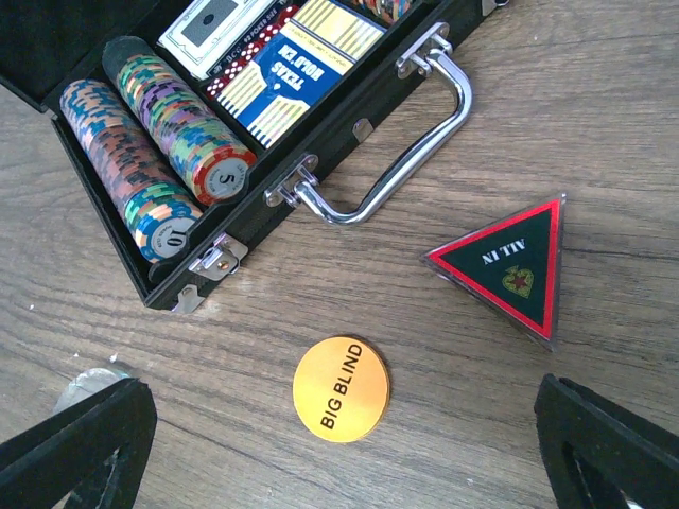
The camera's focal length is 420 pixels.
pointing at the lid at (x=48, y=37): required horizontal and vertical move -> 21.7 centimetres to the left and 8.8 centimetres up.
Report fingertip-to-orange button range. -> 10.1 centimetres in a straight line.
Going 20 centimetres along the direction the fingers point: short of the lid at (x=48, y=37) still? -> Yes.
